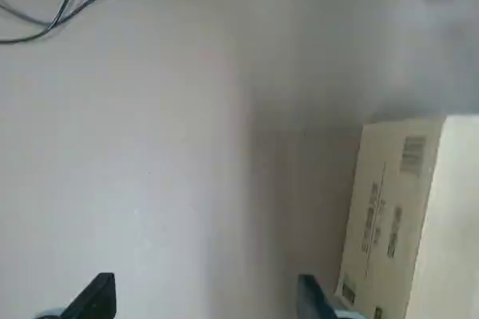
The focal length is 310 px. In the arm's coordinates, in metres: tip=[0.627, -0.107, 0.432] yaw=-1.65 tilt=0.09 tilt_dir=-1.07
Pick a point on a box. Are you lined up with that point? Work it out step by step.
Box: pixel (409, 276)
Spot straight below the gripper: (206, 188)
Gap right in the picture ≈ 0.271 m
Gap up in the picture ≈ -0.102 m
Picture right, in the arm's axes = (cos(yaw), sin(yaw)) = (cos(-1.65), sin(-1.65)) = (-0.079, -0.997)
Picture up, in the arm's axes = (-sin(yaw), cos(yaw)) = (0.997, -0.079)
Move = gap right × picture right + gap up × picture up = 0.271 × (-0.079, -0.997) + (-0.102) × (0.997, -0.079) = (-0.123, -0.262) m
New position = tip + move = (0.627, -0.107) + (-0.123, -0.262) = (0.504, -0.369) m
Distance to move = √((-0.123)² + (-0.262)²) = 0.289 m
Lined up (within 0.02 m)? 0.289 ≥ 0.02, so no
